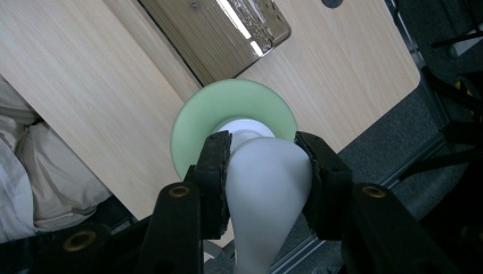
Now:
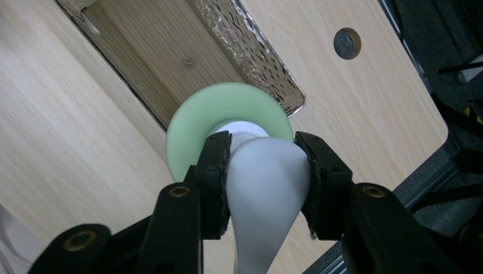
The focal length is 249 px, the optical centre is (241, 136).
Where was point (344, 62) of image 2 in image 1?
[328, 10]
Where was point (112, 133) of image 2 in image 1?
[131, 62]
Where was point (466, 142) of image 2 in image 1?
[455, 114]
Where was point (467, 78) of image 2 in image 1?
[459, 52]
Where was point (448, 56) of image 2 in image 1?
[441, 30]
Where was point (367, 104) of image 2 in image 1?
[348, 48]
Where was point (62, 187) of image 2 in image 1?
[90, 107]
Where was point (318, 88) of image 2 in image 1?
[305, 32]
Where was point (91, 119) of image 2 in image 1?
[114, 50]
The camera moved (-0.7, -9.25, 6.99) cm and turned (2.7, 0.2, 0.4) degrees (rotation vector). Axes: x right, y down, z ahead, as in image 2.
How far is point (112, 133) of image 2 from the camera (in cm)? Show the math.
Match in image 1: (131, 62)
Lens distortion: small
With the camera's turn undone = (131, 62) rotated by (-2.7, -0.2, -0.4) degrees = (131, 75)
Parallax in y = 75 − 133 = -58 px
Pixels from centre = 75 − 136 = -61 px
Depth = (focal length × move down − pixels from centre × move ahead) ÷ parallax = (249 × (-9.25) − (-61) × 6.99) ÷ (-58) = (-2303.25 − (-426.39)) ÷ (-58) = -1876.86 ÷ (-58) = 32.4 cm
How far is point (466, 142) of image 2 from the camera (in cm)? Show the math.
Match in image 1: (455, 114)
Lens distortion: small
With the camera's turn undone = (455, 114) rotated by (-2.7, -0.2, -0.4) degrees = (453, 124)
Parallax in y = 124 − 142 = -18 px
Pixels from centre = 124 − 136 = -12 px
Depth = (focal length × move down − pixels from centre × move ahead) ÷ parallax = (249 × (-9.25) − (-12) × 6.99) ÷ (-18) = (-2303.25 − (-83.88)) ÷ (-18) = -2219.37 ÷ (-18) = 123.3 cm
